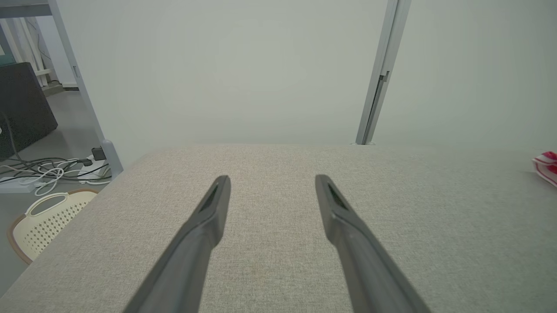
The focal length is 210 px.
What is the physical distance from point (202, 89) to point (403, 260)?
2.397 feet

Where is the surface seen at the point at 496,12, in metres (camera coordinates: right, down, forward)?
(0.677, -0.478, 0.608)

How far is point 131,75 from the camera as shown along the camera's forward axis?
68.8cm

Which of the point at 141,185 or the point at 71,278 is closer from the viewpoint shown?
the point at 71,278

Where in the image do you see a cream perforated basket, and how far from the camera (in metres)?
[48,222], 0.634 metres

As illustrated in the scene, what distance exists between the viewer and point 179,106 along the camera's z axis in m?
0.749

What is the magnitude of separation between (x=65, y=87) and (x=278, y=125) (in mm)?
3014

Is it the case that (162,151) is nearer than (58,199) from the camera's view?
Yes

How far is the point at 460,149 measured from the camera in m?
0.534

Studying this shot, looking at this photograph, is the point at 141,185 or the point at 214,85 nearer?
the point at 141,185

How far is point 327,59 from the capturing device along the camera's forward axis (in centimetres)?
68.3

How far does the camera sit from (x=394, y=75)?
0.717 metres

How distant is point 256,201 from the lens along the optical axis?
1.050 feet

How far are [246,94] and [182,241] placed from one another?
0.722m

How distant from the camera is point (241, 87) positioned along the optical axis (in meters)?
0.723

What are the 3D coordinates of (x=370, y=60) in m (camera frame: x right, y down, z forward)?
(0.299, -0.346, 0.689)

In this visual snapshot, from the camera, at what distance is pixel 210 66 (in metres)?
0.684

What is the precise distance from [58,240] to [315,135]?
29.05 inches
